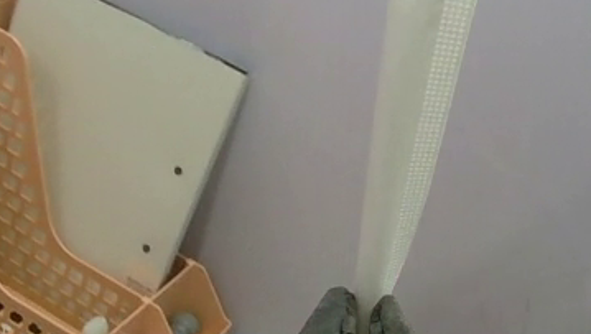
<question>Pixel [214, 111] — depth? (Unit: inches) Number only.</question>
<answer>26.5</answer>
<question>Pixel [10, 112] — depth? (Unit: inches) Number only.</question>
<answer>27.2</answer>
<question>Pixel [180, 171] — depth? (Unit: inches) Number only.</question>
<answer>27.3</answer>
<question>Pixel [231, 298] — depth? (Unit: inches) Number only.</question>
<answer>31.1</answer>
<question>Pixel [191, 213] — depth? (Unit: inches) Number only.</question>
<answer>27.8</answer>
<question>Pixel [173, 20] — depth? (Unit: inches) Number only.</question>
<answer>27.4</answer>
